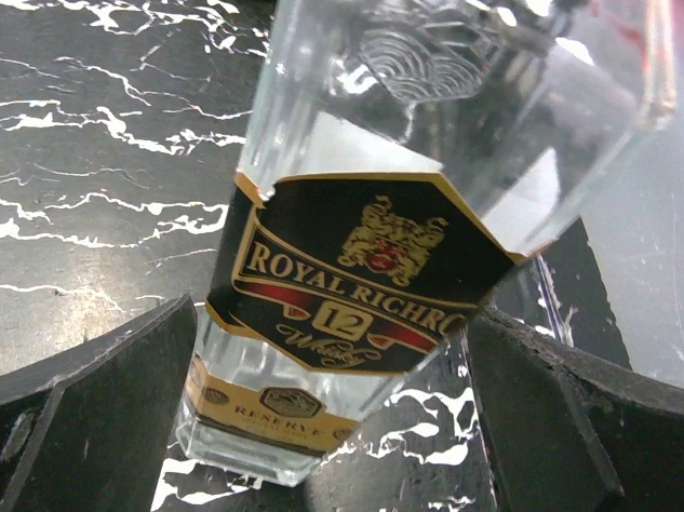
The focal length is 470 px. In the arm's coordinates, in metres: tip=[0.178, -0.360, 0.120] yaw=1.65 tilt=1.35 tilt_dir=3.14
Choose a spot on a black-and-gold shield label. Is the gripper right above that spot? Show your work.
Black-and-gold shield label: at (362, 260)
Spot straight below the gripper: (328, 312)
Offset right in the picture ≈ -0.010 m, after correcting for the viewing angle (in raw pixels, the point is right of the landing spot)
Offset up in the picture ≈ -0.006 m, after correcting for the viewing angle (in raw pixels, the point is above the landing spot)
Picture right, in the arm's axes = (cos(yaw), sin(yaw)) = (cos(1.65), sin(1.65)) = (-0.079, 0.997)
Picture up, in the arm's axes = (-sin(yaw), cos(yaw)) = (-0.997, -0.079)
Move = offset right * picture right + offset up * picture up = -0.010 * (-0.079, 0.997) + (-0.006) * (-0.997, -0.079) = (0.007, -0.009) m
Target = tip + move = (0.178, -0.360) + (0.007, -0.009) = (0.185, -0.369) m
Length of the move = sqrt(0.007^2 + (-0.009)^2) = 0.011 m
Lined up (within 0.02 m)? 0.011 < 0.02, so yes
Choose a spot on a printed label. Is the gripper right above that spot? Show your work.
Printed label: at (276, 415)
Spot straight below the gripper: (328, 312)
Offset right in the picture ≈ -0.011 m
Offset up in the picture ≈ -0.028 m
Picture right, in the arm's axes = (cos(yaw), sin(yaw)) = (cos(1.65), sin(1.65)) = (-0.079, 0.997)
Picture up, in the arm's axes = (-sin(yaw), cos(yaw)) = (-0.997, -0.079)
Move = offset right * picture right + offset up * picture up = -0.011 * (-0.079, 0.997) + (-0.028) * (-0.997, -0.079) = (0.029, -0.009) m
Target = tip + move = (0.178, -0.360) + (0.029, -0.009) = (0.207, -0.369) m
Length of the move = sqrt(0.029^2 + (-0.009)^2) = 0.030 m
Lined up (within 0.02 m)? 0.030 >= 0.02, so no
